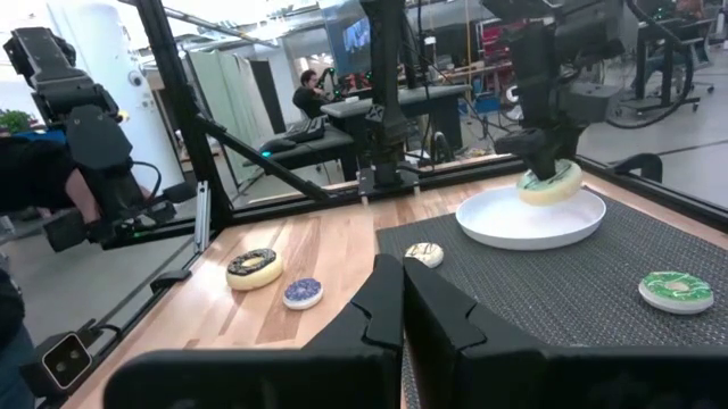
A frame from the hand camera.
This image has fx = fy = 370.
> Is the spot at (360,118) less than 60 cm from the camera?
No.
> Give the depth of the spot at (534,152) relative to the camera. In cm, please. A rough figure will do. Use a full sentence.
The distance from the camera to the spot at (534,152) is 46 cm.
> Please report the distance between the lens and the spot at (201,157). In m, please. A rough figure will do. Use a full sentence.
The spot at (201,157) lies at roughly 0.74 m from the camera.
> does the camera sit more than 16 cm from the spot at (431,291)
No.
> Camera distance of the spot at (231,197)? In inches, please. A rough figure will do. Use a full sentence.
The estimated depth of the spot at (231,197) from the camera is 35 in.
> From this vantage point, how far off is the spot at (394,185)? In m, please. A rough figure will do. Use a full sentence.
The camera is separated from the spot at (394,185) by 0.75 m.
